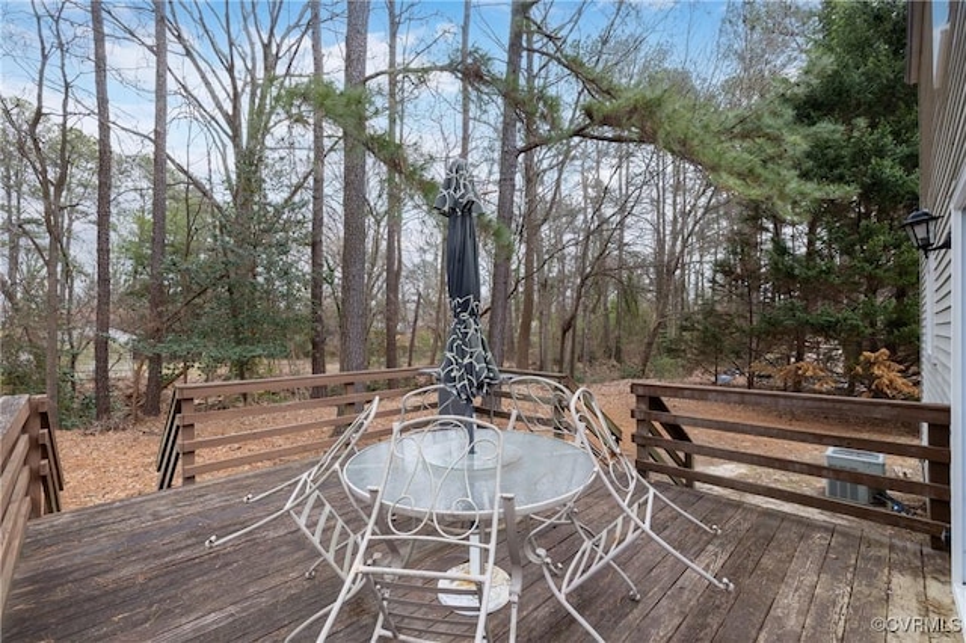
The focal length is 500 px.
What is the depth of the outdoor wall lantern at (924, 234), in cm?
310.9
